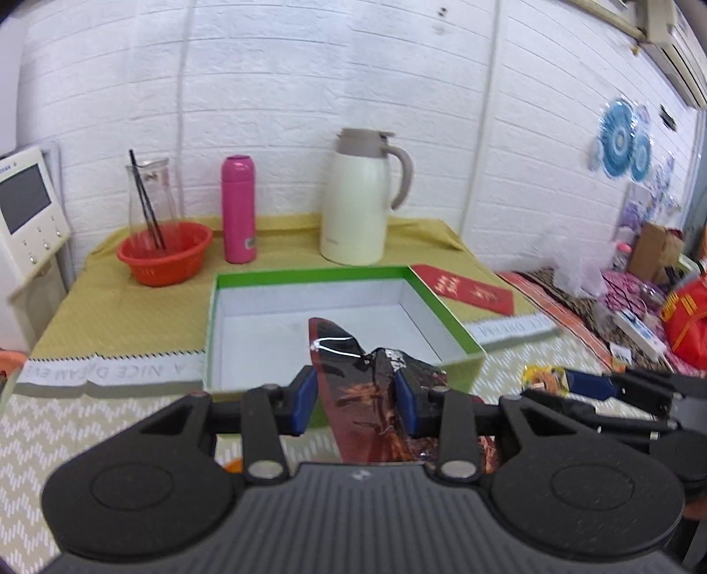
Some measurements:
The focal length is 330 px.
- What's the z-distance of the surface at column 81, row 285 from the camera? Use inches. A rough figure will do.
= 18
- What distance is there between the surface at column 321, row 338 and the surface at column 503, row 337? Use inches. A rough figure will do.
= 16
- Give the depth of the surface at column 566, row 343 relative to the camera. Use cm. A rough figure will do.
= 48
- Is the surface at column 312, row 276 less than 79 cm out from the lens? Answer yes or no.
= yes
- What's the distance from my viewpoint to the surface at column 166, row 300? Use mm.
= 454
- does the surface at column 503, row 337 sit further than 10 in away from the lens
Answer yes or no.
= yes
